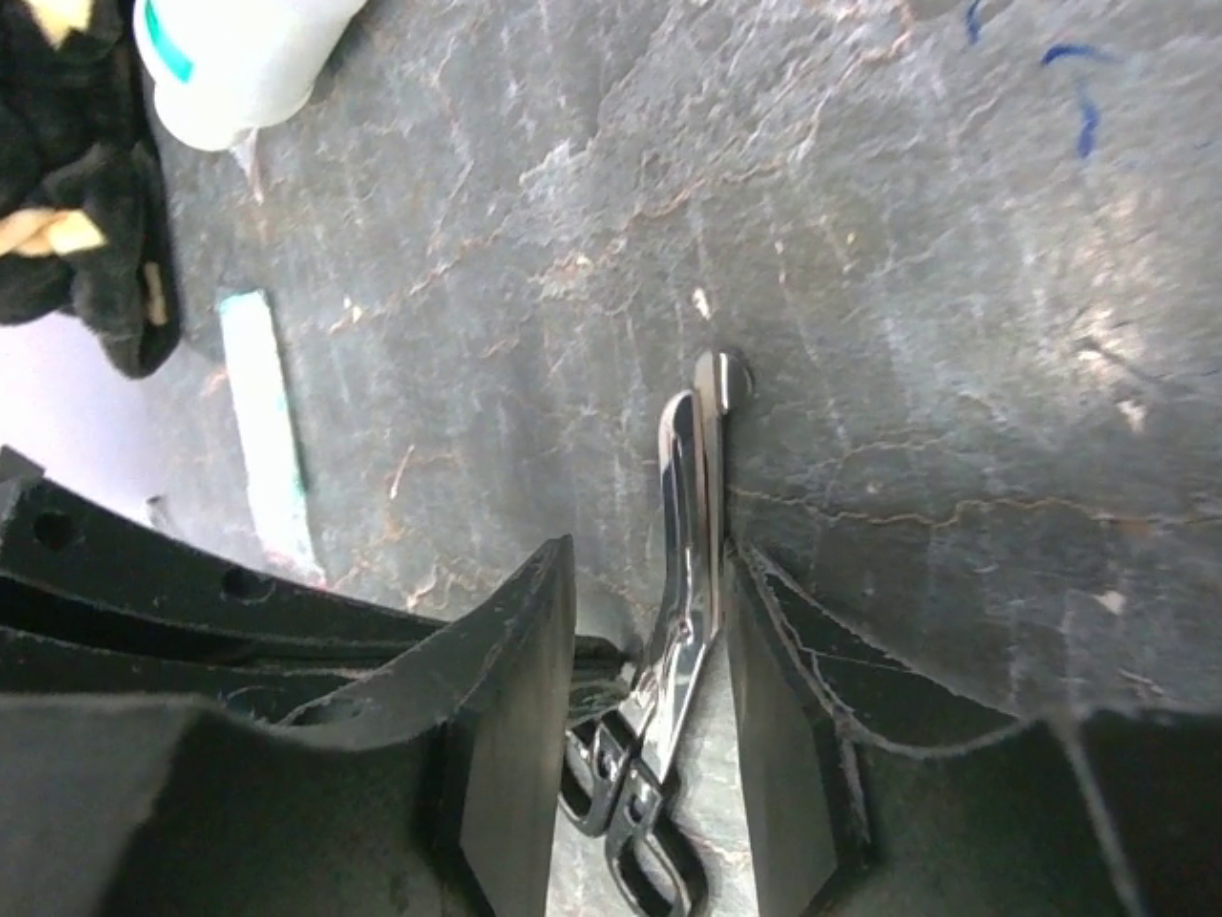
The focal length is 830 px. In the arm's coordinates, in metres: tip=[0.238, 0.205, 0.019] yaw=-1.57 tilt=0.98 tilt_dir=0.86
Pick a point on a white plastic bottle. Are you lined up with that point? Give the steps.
White plastic bottle: pixel (231, 52)
Going straight down, the gripper lands at: (694, 537)
Gap right in the picture ≈ -0.134 m
Gap up in the picture ≈ 0.096 m
Picture right, in the arm's axes = (cos(yaw), sin(yaw)) = (cos(-1.57), sin(-1.57)) = (0.001, -1.000)
Picture up, in the arm's axes = (-sin(yaw), cos(yaw)) = (1.000, 0.001)
Move = gap right × picture right + gap up × picture up = -0.134 × (0.001, -1.000) + 0.096 × (1.000, 0.001) = (0.096, 0.134) m
Target = tip + move = (0.238, 0.205) + (0.096, 0.134) = (0.334, 0.339) m
Length of the move = √(0.096² + 0.134²) = 0.165 m
Lined up (within 0.02 m)? 0.165 ≥ 0.02, so no
